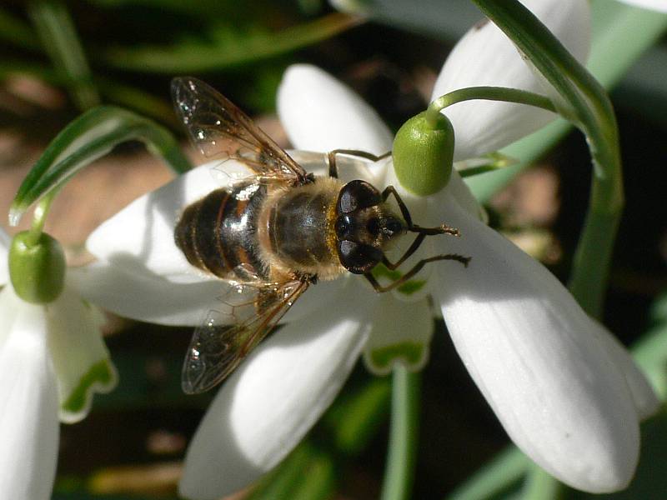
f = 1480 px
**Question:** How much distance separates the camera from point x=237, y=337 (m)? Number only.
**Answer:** 0.093

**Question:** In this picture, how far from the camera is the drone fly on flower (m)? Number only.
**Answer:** 0.092

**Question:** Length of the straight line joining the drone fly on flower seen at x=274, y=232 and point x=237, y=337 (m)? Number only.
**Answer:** 0.007

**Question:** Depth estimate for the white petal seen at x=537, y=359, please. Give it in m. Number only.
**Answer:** 0.086

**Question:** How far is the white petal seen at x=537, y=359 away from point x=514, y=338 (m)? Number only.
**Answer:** 0.002

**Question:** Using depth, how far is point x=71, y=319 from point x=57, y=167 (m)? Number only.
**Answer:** 0.012

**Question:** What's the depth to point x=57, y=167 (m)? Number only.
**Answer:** 0.091

